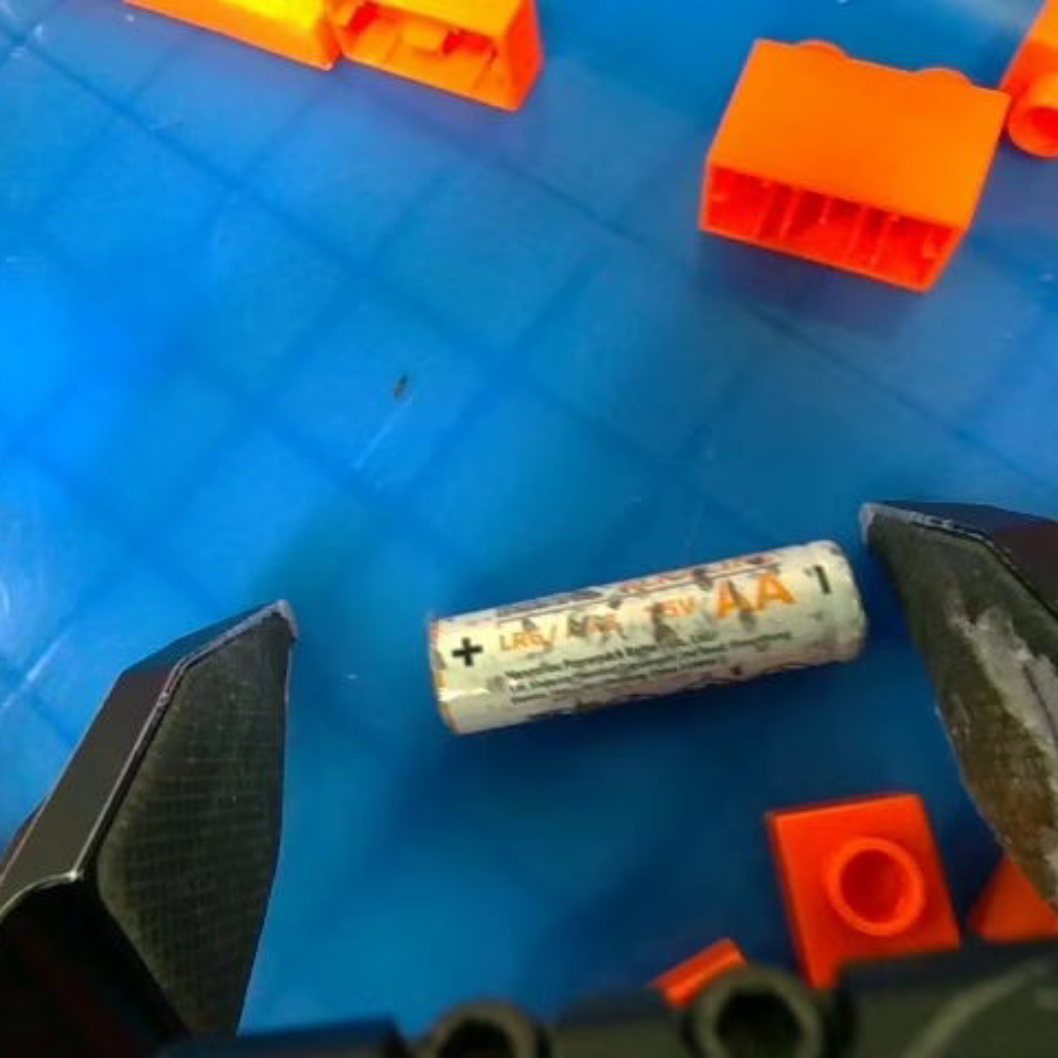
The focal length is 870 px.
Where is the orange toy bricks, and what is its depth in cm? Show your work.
Position in the image: (838, 162)
Endpoints: (725, 121), (979, 194)
Span in pixels = sqrt((979 - 725)^2 + (194 - 121)^2) = 264 px
Physical span ≈ 3.1 cm
Depth = focal length * physical span / span in pixels = 870 * 3.1 / 264 = 10.2 cm
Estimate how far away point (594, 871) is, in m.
0.104
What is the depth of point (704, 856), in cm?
10.3
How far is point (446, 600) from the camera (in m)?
0.117
